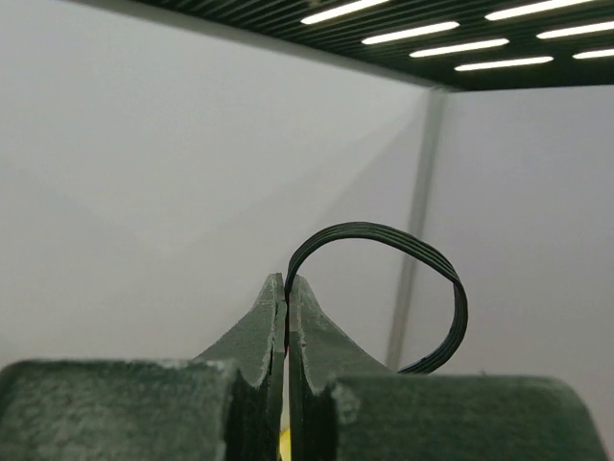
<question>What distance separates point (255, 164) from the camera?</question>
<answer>Approximately 81 cm.</answer>
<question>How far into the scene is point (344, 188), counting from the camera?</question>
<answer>Around 95 cm.</answer>
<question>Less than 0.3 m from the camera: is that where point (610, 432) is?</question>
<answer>no</answer>
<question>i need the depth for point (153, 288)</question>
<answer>Approximately 74 cm.</answer>
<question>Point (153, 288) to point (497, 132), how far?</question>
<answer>Looks like 78 cm.</answer>
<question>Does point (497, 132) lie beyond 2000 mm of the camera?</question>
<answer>no</answer>
